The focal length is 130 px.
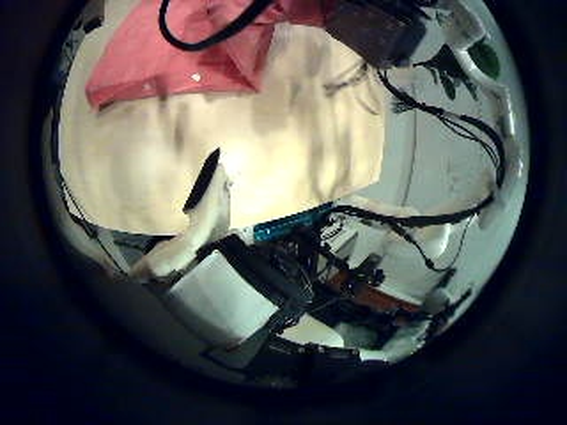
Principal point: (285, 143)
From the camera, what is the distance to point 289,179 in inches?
11.71

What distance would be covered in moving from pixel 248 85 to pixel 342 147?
13.16 inches

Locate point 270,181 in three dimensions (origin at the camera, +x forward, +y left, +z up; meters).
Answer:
(0.269, 0.032, -0.078)

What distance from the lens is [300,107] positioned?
0.983 feet

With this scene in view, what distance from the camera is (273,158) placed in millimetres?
270

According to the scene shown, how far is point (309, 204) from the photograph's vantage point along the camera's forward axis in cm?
34.1

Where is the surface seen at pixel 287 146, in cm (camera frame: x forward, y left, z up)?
(28.8, -0.5, -0.6)

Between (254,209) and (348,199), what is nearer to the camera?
(254,209)

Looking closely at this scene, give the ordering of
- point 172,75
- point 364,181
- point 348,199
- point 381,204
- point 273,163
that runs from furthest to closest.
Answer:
1. point 364,181
2. point 348,199
3. point 381,204
4. point 273,163
5. point 172,75

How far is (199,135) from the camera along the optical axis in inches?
7.43

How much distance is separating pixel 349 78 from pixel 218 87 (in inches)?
16.98

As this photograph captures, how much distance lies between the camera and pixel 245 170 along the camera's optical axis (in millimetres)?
238

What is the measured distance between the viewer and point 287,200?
0.299 metres

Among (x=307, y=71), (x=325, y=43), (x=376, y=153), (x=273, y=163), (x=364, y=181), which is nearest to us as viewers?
(x=273, y=163)

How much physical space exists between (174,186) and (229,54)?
231 millimetres

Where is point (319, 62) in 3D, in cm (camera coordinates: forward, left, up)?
(32.9, -9.4, 22.3)

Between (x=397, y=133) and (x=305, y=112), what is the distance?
1.083m

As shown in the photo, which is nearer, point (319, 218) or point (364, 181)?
point (319, 218)

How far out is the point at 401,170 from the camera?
0.879 meters

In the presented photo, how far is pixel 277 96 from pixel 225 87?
104mm

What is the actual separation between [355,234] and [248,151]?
136.1 centimetres

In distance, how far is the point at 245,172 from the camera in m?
0.238

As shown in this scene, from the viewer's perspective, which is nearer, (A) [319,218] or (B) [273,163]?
(B) [273,163]
